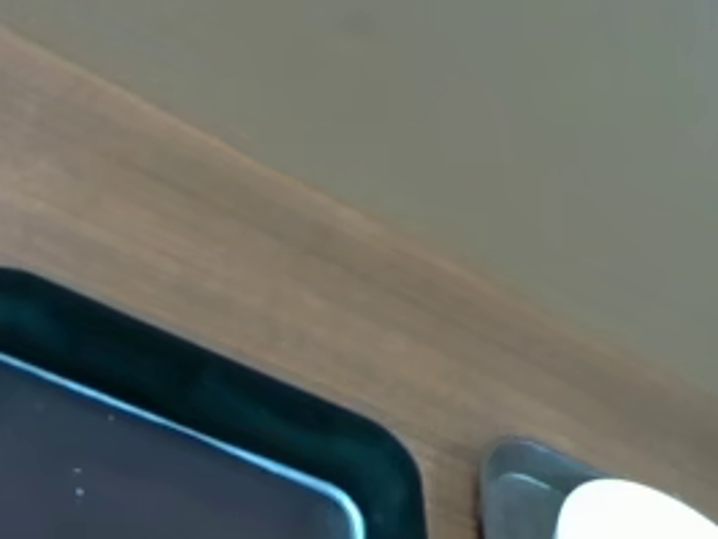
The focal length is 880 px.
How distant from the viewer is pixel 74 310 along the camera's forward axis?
12.77 inches

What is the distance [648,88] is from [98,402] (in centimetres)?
42.6

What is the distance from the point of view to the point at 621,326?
68.2cm

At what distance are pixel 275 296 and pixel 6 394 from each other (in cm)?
18.7

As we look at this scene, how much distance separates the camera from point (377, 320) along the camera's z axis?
1.709 ft

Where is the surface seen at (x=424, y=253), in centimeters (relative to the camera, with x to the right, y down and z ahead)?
(4.7, -1.1, 63.8)

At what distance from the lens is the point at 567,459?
477mm

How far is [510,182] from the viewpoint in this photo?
0.627 meters

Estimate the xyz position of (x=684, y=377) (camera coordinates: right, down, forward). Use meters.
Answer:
(0.266, 0.089, 0.706)

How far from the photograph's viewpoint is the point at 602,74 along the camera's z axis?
587 millimetres

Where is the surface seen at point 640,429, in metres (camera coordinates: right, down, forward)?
(0.193, 0.109, 0.590)

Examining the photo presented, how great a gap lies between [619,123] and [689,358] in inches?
8.48

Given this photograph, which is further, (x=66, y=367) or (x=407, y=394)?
(x=407, y=394)

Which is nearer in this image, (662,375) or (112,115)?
(112,115)

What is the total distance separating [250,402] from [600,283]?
39.3 cm

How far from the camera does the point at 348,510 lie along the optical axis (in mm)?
356

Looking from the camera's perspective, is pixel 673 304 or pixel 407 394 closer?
pixel 407 394

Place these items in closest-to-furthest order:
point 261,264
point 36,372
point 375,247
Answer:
point 36,372
point 261,264
point 375,247

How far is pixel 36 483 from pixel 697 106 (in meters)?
0.489

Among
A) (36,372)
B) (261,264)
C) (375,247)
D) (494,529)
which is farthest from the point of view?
(375,247)

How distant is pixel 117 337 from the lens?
0.331 metres

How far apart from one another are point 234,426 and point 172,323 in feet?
0.279

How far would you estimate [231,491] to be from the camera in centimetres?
33.5
